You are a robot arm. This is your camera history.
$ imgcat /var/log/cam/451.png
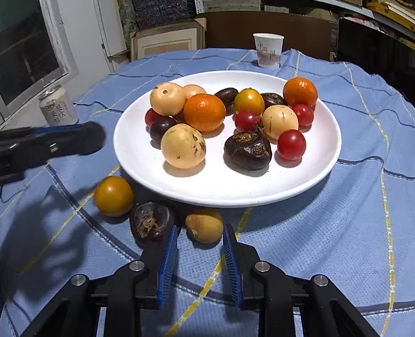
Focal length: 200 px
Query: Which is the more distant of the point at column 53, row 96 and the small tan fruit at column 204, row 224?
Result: point at column 53, row 96
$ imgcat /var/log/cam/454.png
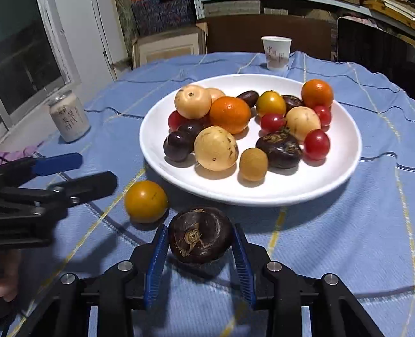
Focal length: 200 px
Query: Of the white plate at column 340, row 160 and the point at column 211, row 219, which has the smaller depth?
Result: point at column 211, row 219
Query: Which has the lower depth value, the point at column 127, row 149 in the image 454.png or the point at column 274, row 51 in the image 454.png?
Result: point at column 127, row 149 in the image 454.png
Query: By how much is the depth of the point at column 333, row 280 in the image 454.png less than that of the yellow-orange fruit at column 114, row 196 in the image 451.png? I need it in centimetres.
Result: 8.9
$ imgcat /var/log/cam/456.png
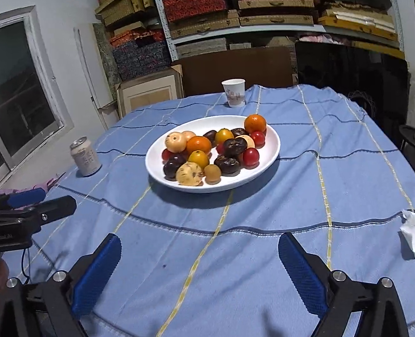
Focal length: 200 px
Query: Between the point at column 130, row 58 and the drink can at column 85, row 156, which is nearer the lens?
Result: drink can at column 85, row 156
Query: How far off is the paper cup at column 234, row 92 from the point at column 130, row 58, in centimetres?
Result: 144.5
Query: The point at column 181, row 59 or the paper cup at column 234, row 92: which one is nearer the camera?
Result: paper cup at column 234, row 92
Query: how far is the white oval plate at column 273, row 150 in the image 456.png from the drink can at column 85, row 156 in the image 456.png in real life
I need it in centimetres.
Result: 42.7
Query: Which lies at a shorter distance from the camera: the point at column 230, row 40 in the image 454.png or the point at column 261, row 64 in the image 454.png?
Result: point at column 261, row 64 in the image 454.png
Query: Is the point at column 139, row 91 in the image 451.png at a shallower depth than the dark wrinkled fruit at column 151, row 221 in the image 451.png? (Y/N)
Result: N
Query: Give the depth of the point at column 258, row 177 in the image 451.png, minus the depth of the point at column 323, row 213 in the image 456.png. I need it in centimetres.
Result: -5.5
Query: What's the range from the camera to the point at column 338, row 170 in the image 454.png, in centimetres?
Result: 15.0
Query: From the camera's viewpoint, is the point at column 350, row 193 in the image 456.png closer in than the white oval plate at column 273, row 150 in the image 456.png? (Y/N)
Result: Y
